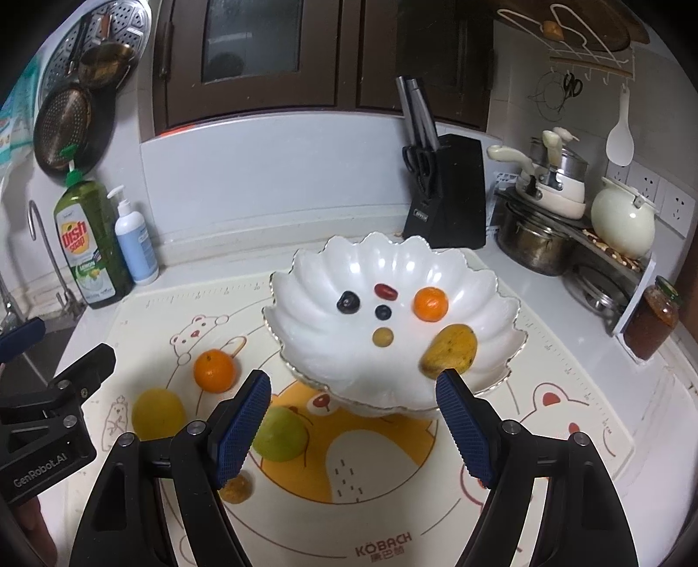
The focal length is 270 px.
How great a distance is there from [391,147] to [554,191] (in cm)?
34.1

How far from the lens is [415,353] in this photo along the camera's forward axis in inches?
11.56

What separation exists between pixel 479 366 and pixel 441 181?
0.305m

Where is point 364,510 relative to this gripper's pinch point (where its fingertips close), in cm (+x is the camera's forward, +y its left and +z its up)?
(3.7, -0.8, -13.2)

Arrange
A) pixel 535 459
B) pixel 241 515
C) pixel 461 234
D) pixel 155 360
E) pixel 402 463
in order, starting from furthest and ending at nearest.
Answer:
pixel 461 234, pixel 155 360, pixel 402 463, pixel 241 515, pixel 535 459

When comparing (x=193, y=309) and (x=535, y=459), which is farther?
(x=193, y=309)

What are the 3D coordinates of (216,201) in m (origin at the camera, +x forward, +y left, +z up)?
(0.419, 0.247, 0.179)

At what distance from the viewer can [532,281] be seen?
0.454 metres

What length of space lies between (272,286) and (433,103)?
547 mm

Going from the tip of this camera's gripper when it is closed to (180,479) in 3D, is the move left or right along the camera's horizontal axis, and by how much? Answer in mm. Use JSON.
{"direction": "left", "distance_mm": 47}

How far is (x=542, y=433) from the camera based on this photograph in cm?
21.0

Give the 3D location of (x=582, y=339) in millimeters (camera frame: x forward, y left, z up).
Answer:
(324, -382, -66)

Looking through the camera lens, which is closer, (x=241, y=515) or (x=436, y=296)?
(x=241, y=515)

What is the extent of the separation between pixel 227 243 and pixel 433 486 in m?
0.491

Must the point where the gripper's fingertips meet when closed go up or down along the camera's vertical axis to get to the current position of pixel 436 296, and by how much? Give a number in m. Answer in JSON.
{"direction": "up", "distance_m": 0.041}

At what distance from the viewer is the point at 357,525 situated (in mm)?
156

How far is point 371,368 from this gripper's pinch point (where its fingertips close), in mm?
154

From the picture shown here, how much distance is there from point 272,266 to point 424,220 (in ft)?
0.933

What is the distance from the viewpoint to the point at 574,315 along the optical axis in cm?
37.4

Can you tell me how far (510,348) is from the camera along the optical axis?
0.777 ft

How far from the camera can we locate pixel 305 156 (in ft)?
1.394

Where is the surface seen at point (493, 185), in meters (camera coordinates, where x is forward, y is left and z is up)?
(0.502, -0.314, 0.256)

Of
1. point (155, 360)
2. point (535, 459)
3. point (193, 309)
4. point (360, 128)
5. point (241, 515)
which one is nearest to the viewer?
point (535, 459)

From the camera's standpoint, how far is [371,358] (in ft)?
0.946

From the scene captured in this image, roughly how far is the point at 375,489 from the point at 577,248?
2.027ft

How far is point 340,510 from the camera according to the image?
16.6 centimetres
